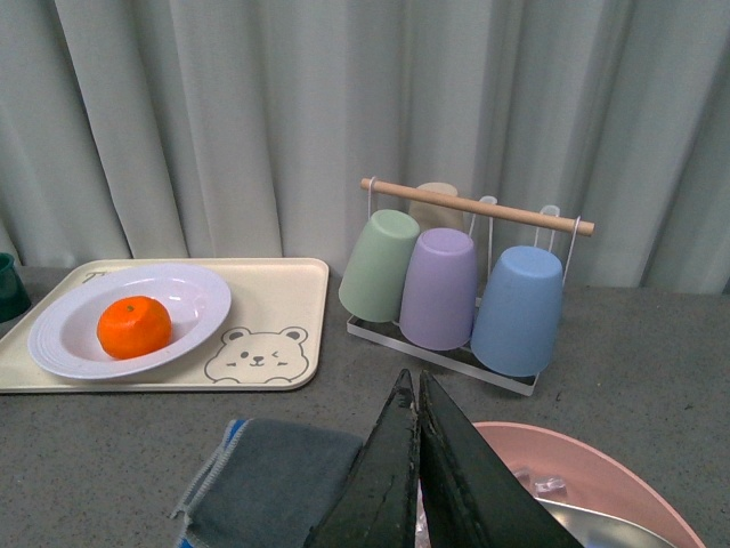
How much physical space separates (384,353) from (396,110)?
301 mm

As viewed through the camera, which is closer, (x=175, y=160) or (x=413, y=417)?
(x=413, y=417)

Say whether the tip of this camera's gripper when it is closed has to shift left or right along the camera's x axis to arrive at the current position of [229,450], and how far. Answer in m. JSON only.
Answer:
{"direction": "left", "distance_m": 0.124}

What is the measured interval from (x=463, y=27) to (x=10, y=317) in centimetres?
67.3

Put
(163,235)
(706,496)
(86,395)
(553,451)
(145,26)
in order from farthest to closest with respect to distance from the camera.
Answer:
(163,235) > (145,26) > (86,395) > (706,496) > (553,451)

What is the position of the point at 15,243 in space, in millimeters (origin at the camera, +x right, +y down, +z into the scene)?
(-540, -55, 693)

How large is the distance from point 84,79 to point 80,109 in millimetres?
59

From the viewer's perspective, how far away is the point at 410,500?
0.217 ft

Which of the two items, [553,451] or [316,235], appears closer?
[553,451]

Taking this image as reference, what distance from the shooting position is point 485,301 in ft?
1.370

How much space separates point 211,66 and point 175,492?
445 millimetres

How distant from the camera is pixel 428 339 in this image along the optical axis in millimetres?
448

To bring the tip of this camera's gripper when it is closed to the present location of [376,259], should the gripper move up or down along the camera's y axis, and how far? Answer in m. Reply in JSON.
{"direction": "up", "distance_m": 0.042}

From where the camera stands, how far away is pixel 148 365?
459mm

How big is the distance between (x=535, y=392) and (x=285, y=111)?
1.460ft

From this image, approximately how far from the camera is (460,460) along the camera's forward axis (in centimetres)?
7.2

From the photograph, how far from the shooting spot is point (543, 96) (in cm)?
55.9

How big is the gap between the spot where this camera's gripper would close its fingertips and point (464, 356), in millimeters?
424

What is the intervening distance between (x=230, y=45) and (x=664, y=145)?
0.536 metres

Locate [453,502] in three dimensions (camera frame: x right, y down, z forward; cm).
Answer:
(1.3, 3.4, 6.8)

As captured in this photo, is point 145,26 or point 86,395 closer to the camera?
point 86,395

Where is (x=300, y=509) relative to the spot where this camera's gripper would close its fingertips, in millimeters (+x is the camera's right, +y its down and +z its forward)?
(-57, 152, 243)

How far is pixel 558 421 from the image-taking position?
442 millimetres

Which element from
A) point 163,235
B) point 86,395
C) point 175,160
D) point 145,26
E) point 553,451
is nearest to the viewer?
point 553,451

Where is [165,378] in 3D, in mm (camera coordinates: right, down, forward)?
(-216, 107, 489)

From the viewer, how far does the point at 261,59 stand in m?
0.540

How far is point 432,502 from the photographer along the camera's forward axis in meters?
0.080
